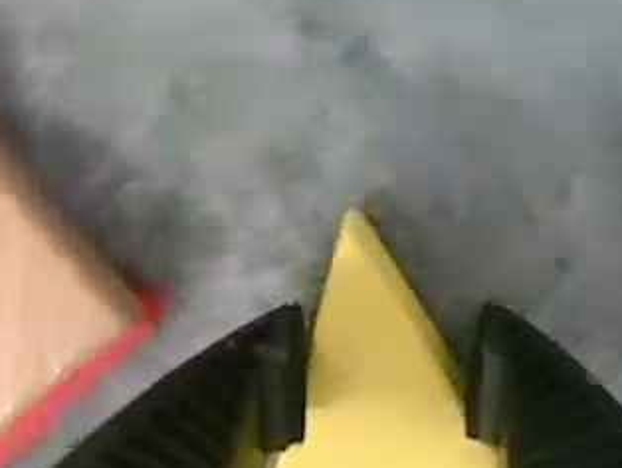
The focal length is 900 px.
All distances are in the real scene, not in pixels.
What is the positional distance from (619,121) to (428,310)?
35 mm

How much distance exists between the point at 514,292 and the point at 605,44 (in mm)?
35

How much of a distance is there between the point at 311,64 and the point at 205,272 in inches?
1.31

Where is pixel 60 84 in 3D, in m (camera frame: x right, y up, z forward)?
(-0.030, 0.018, 0.109)

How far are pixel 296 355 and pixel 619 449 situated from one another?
0.040 meters

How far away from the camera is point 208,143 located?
0.111 metres

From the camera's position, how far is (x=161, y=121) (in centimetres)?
11.0

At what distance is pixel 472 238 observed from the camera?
11.5cm

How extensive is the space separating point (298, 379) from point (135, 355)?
0.028m

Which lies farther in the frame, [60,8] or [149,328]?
[149,328]

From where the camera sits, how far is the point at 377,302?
116 mm

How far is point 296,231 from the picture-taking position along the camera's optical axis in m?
0.116

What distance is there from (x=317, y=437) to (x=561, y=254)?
0.043m

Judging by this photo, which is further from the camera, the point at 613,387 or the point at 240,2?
the point at 613,387

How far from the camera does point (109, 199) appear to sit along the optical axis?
0.382 feet

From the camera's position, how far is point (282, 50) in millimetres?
104

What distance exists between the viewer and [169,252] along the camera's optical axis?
0.120 m

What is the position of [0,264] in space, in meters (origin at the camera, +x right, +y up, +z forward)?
(-0.036, -0.004, 0.108)

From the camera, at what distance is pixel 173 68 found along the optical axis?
106mm

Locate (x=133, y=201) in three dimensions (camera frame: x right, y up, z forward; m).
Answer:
(-0.023, 0.004, 0.116)
